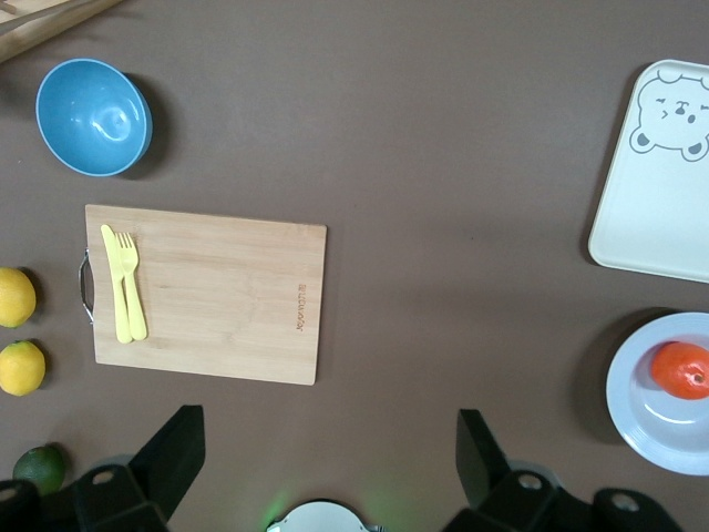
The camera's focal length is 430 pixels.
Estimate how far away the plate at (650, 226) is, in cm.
56.4
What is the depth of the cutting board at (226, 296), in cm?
61.5
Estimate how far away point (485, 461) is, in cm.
11.6
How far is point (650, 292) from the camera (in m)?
0.611
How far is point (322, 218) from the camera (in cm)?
59.1
